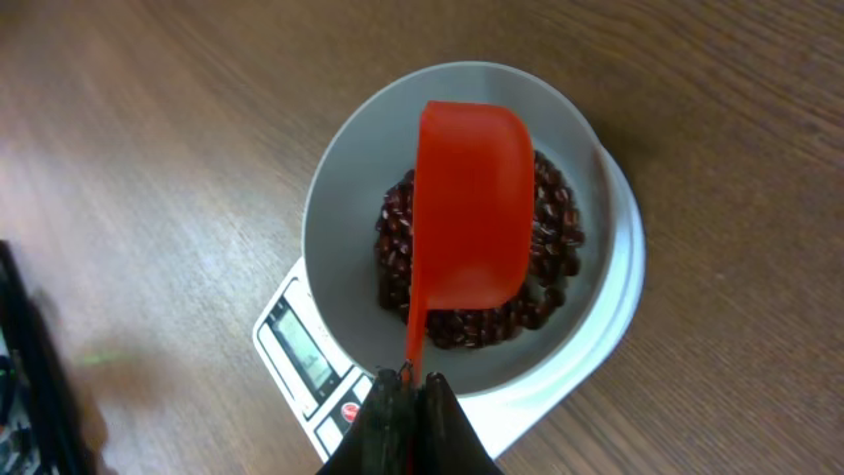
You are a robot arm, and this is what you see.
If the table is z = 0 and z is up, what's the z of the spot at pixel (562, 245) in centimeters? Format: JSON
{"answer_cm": 4.7}
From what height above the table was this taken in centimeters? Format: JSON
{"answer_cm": 22.3}
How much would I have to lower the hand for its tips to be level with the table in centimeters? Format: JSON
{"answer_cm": 13.5}
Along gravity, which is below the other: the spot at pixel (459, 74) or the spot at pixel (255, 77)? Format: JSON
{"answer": "spot at pixel (255, 77)"}
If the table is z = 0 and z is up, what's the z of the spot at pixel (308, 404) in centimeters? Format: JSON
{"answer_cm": 1.7}
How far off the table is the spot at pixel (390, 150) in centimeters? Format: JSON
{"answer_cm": 6.5}
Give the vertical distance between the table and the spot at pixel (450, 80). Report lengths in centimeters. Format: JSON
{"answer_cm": 8.4}
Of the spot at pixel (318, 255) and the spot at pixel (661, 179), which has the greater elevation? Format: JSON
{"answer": "spot at pixel (318, 255)"}
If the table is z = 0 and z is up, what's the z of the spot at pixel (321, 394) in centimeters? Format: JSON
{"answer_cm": 1.8}
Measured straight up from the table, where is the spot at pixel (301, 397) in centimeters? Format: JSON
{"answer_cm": 1.7}
